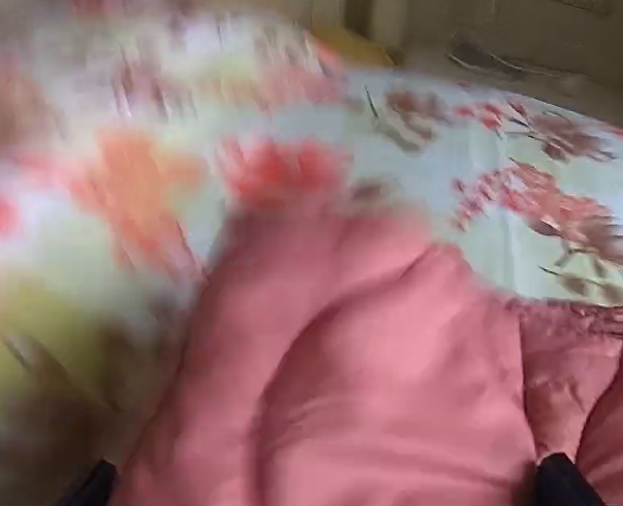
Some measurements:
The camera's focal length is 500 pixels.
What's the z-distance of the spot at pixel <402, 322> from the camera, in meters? 0.112
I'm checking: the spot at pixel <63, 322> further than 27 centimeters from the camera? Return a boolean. false
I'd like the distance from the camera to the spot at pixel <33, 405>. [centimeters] 14.5
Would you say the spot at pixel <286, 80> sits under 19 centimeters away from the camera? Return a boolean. false
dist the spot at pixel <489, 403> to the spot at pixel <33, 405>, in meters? 0.143
